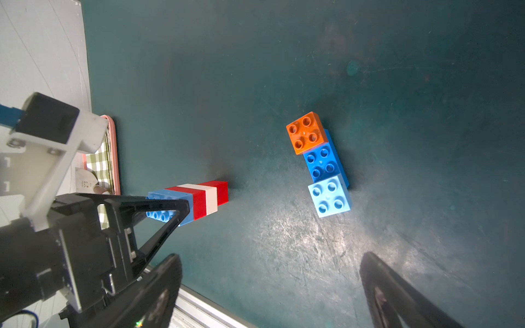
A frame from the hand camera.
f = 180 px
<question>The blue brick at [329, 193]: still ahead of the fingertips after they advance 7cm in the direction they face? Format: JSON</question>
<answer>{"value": true}</answer>
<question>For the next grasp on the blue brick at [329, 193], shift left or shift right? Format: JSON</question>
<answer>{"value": "right"}</answer>
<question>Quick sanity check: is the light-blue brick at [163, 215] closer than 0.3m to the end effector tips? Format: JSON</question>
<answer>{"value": true}</answer>
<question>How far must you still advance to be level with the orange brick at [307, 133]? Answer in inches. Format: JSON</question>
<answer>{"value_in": 4.6}</answer>
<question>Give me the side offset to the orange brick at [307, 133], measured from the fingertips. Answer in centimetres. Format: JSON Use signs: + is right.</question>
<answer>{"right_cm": 4.3}</answer>
